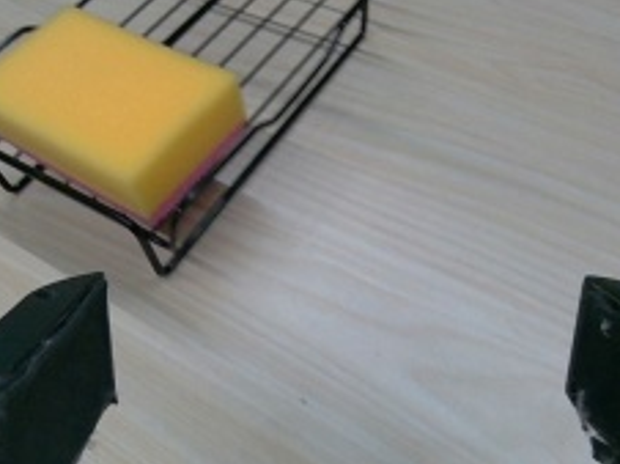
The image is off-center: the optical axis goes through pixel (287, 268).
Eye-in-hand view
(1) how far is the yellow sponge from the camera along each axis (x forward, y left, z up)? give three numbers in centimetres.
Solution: 24.5, 7.5, 6.8
